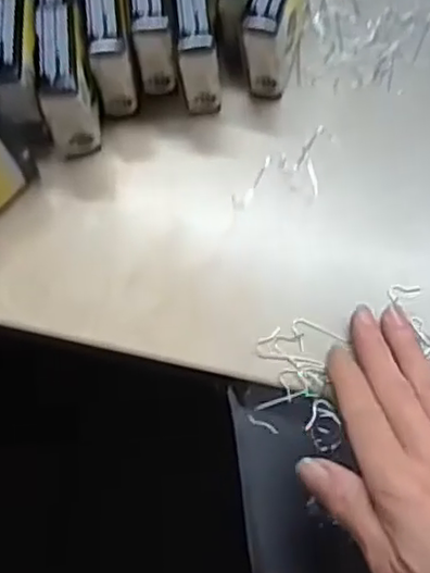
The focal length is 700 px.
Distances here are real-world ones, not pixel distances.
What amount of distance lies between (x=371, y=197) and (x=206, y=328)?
0.115 meters

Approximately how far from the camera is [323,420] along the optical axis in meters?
0.337

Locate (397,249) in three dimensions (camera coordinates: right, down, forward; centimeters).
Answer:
(9.8, -2.0, 36.6)

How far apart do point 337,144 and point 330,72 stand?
4.8cm

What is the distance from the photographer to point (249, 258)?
36.9cm

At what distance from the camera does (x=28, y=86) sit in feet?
1.165

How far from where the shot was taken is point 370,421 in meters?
0.308

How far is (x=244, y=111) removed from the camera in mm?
403

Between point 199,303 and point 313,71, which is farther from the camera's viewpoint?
point 313,71

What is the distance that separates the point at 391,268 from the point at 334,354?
0.060m

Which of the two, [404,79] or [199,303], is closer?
[199,303]

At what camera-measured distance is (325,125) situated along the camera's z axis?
39.4 cm

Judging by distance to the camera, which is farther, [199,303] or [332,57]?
[332,57]

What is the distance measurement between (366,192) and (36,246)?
17.7 centimetres

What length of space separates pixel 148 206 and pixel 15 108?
0.079 m

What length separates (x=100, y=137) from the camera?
39.2 cm

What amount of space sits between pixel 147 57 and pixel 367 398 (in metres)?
0.208

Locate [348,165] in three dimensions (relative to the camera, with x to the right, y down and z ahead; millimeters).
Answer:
(74, -67, 385)

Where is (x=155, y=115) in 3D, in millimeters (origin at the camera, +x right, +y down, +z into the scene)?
(-31, -95, 401)

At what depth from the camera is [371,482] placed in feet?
0.937

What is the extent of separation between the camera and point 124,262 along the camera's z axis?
37.3 cm
